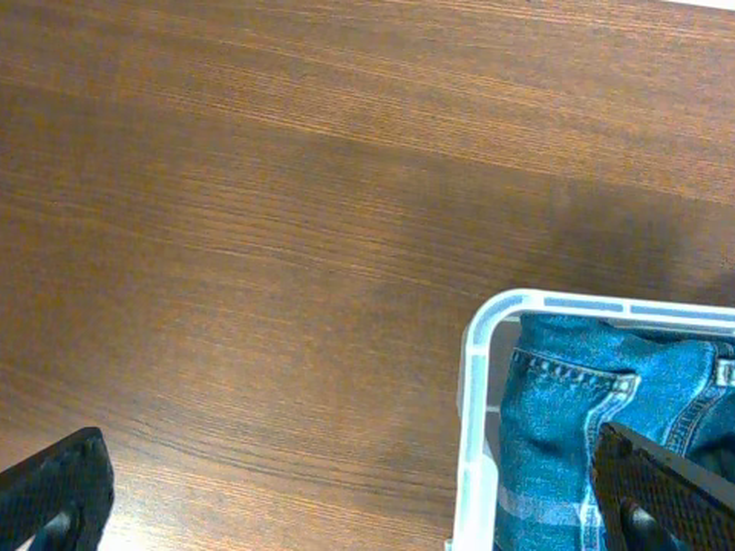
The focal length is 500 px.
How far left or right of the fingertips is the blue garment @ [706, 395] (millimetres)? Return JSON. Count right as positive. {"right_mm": 188}
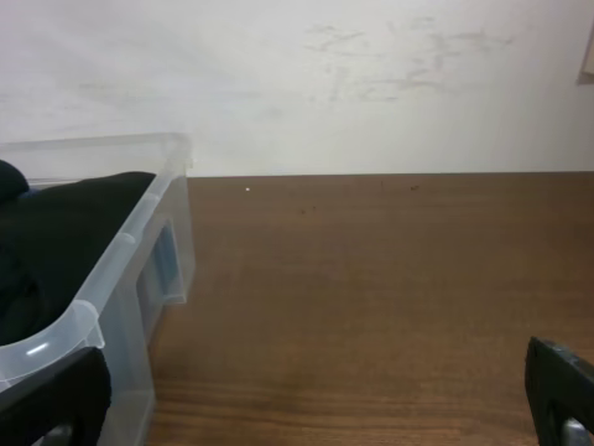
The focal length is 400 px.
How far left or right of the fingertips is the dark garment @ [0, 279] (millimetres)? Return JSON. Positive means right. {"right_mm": -146}
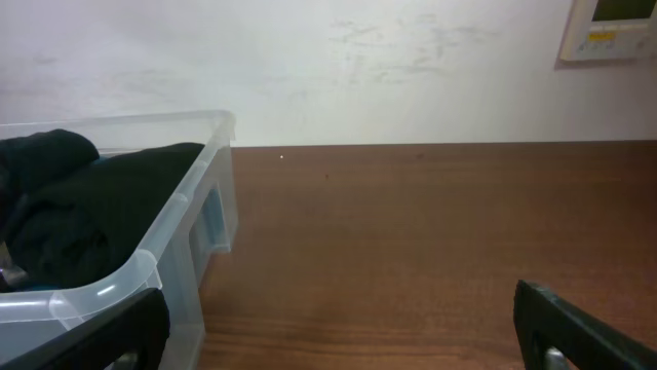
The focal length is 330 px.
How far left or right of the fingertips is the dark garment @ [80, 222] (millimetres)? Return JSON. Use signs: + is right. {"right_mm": -147}
